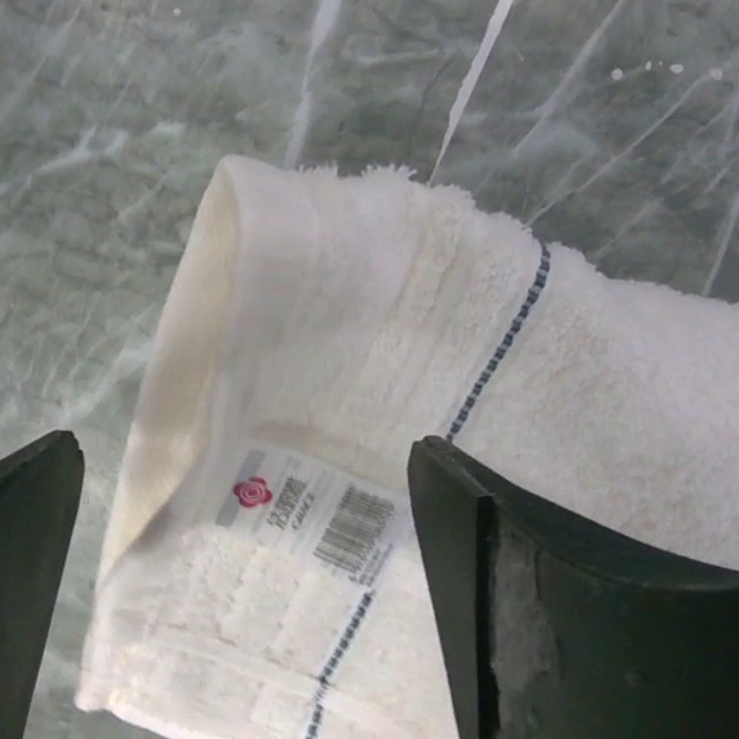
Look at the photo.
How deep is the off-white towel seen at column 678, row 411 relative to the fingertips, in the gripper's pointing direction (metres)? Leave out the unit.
0.007
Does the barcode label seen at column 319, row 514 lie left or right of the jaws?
right
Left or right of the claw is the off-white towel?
right
